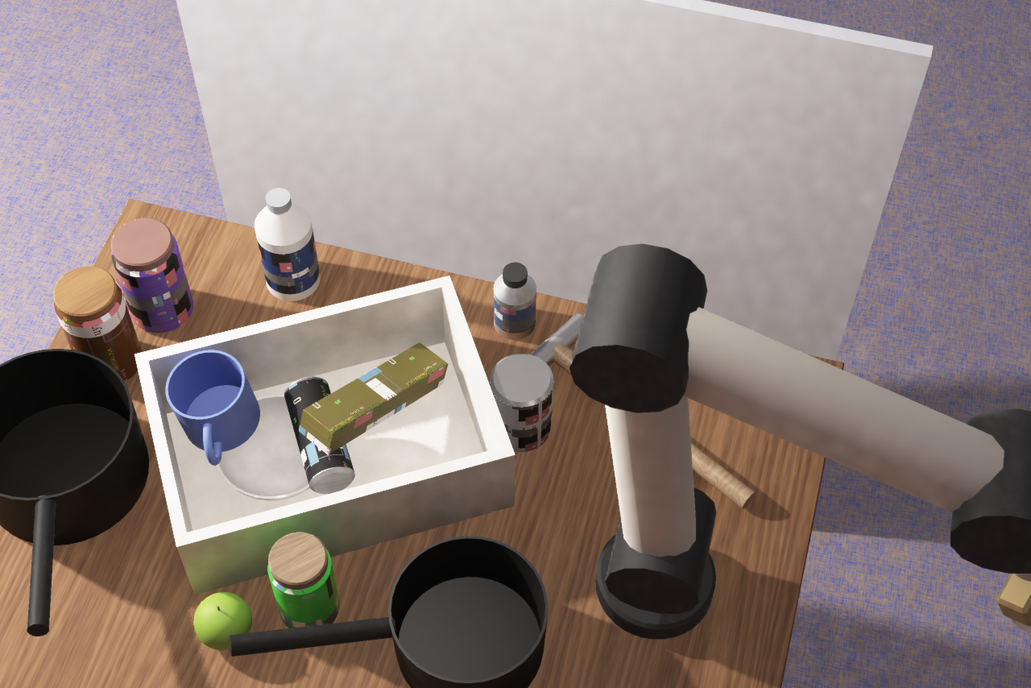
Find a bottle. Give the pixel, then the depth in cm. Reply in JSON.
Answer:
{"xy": [287, 247], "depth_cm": 191.4}

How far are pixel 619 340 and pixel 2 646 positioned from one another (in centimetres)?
85.2

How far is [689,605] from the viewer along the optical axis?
167.7 centimetres

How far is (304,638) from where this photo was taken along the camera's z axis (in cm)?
162.8

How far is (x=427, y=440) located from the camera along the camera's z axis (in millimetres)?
1887

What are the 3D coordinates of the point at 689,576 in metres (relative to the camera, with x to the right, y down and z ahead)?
(0.182, 0.244, 1.642)

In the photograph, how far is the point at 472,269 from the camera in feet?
8.026

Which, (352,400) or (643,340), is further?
(352,400)

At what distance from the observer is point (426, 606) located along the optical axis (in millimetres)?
1764

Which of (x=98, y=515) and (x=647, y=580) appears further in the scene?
(x=98, y=515)

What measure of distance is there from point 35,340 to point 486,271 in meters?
1.086

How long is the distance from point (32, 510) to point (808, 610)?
58.33 inches

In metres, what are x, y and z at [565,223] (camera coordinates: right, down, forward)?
(0.072, -0.176, 2.289)

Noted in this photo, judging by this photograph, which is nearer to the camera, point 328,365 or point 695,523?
point 695,523

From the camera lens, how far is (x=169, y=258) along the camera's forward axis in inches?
74.14

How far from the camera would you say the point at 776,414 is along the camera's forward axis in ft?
4.451

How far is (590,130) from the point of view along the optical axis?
211.2 centimetres

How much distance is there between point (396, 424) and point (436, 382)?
0.075 m
